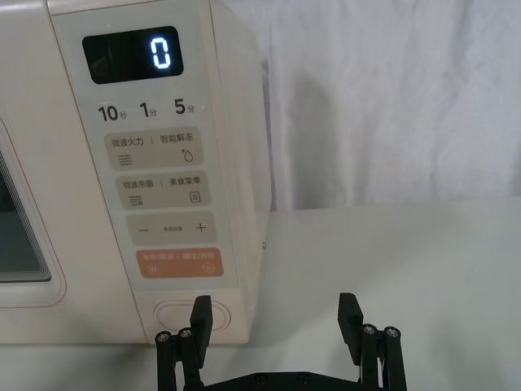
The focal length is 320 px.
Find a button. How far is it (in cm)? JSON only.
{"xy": [190, 227], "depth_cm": 20.7}
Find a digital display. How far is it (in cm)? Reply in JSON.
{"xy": [138, 54], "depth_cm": 16.8}
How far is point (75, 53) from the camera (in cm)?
17.1
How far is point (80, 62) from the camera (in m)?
0.17
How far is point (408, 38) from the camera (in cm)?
46.0
